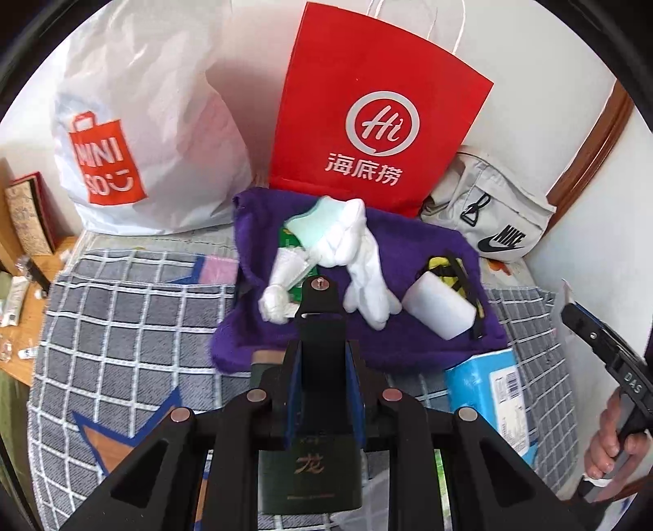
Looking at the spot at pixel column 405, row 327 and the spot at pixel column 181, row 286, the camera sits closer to the spot at pixel column 181, row 286.
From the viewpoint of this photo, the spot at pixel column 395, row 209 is 343 mm away.
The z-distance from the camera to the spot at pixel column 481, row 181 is 314 mm.
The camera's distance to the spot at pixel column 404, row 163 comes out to 278 mm.
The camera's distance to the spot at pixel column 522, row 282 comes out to 441 mm.
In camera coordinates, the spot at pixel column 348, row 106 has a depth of 214 mm.
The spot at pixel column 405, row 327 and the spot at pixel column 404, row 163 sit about 202 mm from each other.
